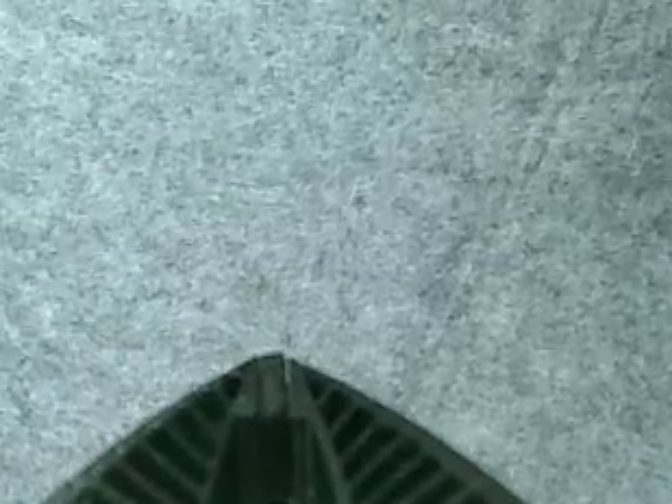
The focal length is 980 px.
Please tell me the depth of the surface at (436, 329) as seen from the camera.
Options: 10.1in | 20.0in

10.1in

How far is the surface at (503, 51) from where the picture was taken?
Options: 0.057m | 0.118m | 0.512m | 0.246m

0.246m

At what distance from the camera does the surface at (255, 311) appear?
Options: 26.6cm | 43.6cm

26.6cm

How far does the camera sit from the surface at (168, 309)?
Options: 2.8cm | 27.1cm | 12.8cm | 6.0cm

27.1cm

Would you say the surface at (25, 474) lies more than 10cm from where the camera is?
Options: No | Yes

Yes

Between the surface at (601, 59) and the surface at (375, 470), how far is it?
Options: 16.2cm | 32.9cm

16.2cm

